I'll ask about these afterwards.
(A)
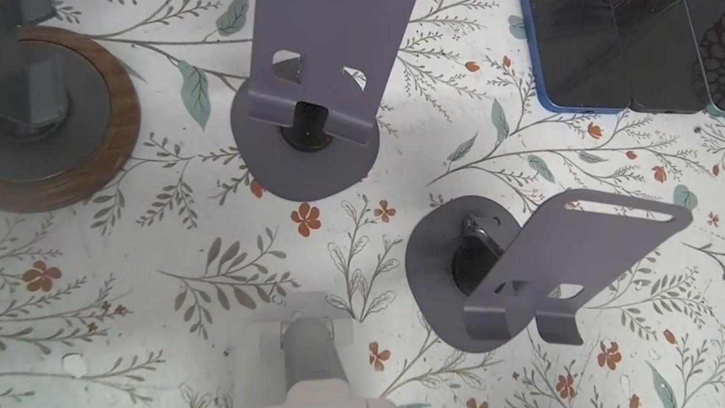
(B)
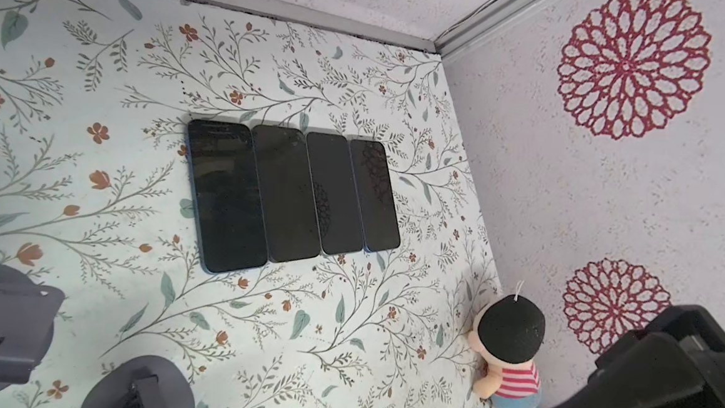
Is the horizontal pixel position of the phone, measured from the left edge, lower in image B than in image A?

yes

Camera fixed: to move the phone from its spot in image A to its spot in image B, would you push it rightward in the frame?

no

